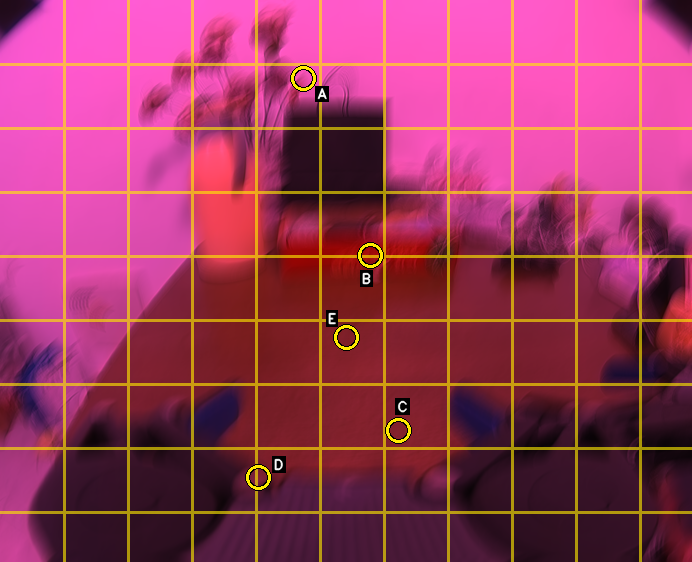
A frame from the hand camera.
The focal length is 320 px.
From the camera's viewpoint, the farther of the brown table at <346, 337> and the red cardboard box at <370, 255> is the red cardboard box.
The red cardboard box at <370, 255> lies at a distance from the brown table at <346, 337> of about twenty centimetres.
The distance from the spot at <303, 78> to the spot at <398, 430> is eighty-seven centimetres.
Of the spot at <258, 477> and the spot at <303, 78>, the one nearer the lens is the spot at <258, 477>.
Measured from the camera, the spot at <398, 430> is twenty-eight centimetres away.
